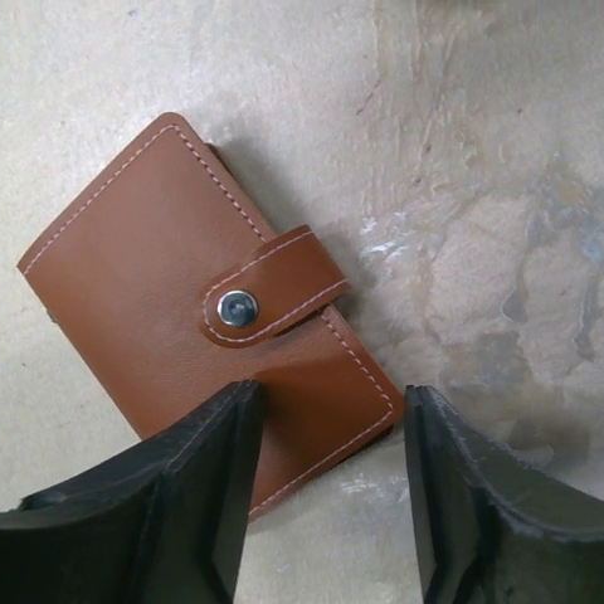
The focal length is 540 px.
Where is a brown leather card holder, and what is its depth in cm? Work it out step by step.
Position in the image: (186, 296)
Edge pixels: (103, 170), (327, 469)
Size in the image = sqrt((327 - 103)^2 + (469 - 170)^2) = 374 px
True size: about 10.2 cm
Distance from the camera = focal length * true size / size in the image = 540 * 10.2 / 374 = 14.7 cm
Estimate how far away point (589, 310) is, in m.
0.14
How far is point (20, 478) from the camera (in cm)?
19.8
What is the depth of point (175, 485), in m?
0.08
